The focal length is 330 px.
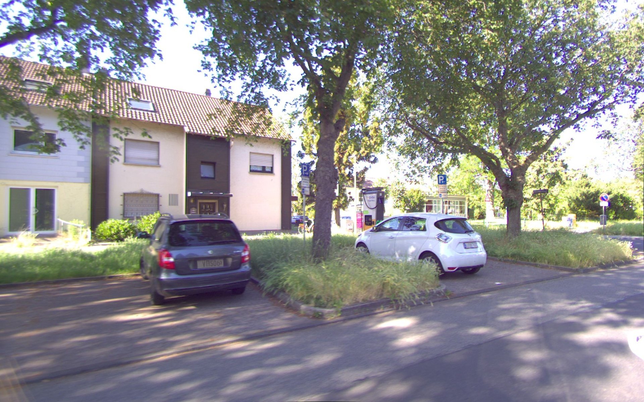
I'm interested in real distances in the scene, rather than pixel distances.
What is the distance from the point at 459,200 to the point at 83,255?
61.6 meters

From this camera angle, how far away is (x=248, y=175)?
22.7 m

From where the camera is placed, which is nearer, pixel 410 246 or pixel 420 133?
pixel 410 246

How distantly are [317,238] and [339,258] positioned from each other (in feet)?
2.50

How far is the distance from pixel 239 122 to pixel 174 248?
6.11m

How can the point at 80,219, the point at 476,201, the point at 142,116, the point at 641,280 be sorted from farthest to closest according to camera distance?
the point at 476,201, the point at 142,116, the point at 80,219, the point at 641,280

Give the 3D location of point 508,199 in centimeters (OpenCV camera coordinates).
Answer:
(710, -16, 1273)

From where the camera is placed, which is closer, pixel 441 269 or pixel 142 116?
pixel 441 269

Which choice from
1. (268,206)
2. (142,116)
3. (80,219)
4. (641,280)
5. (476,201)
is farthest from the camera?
(476,201)

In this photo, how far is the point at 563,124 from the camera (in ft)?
41.1

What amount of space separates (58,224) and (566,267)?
21819mm

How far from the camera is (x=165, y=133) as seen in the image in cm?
1982

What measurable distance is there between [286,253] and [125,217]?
44.8ft

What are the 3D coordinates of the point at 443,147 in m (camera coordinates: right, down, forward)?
(5.62, -2.54, 15.63)

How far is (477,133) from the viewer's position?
55.3 ft

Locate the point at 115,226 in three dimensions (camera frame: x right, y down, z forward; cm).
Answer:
(-1036, 109, 1641)

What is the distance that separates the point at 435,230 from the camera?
796 centimetres

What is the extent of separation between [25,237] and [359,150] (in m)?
17.9

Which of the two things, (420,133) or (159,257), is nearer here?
(159,257)

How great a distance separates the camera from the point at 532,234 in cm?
1231

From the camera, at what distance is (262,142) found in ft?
76.4

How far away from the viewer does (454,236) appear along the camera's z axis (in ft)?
25.5

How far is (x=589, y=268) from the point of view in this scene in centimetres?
913
